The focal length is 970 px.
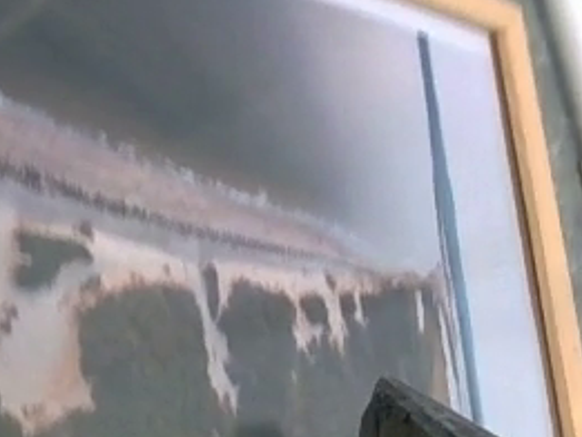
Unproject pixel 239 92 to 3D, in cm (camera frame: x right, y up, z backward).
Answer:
(-2.4, 5.5, -42.9)

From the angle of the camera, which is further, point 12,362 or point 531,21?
point 531,21

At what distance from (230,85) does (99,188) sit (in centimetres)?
9.2

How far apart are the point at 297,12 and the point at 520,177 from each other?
0.16m

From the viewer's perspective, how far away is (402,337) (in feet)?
1.49

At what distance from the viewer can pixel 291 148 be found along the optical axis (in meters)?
0.44

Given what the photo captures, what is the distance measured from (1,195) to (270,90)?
0.15 m

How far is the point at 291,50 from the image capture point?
45.9 cm

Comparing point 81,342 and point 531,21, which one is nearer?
point 81,342

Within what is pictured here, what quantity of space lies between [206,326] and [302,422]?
0.193 ft

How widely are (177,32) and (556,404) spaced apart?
27.1 centimetres

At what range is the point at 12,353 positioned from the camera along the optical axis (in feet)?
1.03

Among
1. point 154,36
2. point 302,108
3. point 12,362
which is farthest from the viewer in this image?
point 302,108

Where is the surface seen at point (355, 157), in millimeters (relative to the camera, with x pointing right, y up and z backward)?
(28, 28, -469)

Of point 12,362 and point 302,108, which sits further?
point 302,108

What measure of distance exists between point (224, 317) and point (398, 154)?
147mm

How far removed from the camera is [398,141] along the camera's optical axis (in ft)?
1.61

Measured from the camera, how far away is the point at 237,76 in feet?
1.41

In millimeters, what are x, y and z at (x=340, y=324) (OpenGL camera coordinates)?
(20, -46, -429)

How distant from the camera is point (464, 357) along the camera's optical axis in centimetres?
48.0

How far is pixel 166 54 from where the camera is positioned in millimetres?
403

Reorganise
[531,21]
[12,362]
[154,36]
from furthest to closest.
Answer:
[531,21] > [154,36] > [12,362]

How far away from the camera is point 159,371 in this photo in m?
0.36
